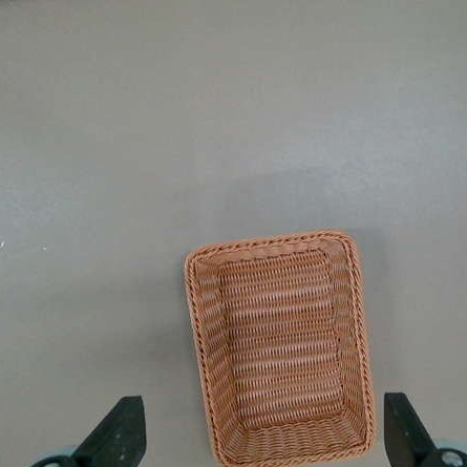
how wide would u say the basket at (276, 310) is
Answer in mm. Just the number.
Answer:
236
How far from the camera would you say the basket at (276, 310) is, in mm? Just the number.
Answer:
622
